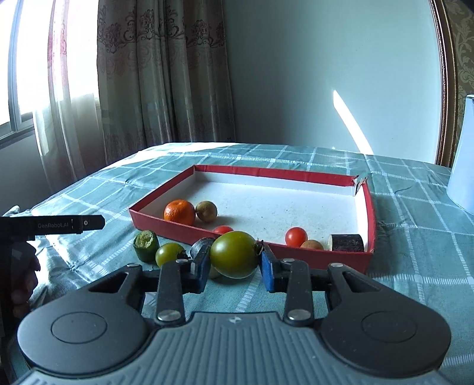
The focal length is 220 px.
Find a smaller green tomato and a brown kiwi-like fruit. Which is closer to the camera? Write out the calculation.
Smaller green tomato: at (169, 254), depth ~ 21.8 cm
Brown kiwi-like fruit: at (206, 211), depth ~ 29.9 cm
Depths: 21.8 < 29.9
Closer to the camera: smaller green tomato
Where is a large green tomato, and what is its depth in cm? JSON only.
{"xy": [234, 254], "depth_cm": 11.5}
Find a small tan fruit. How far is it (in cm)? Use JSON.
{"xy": [312, 245], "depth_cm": 21.6}
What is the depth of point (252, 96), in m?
1.259
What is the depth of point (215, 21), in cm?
110.3
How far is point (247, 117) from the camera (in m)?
1.342
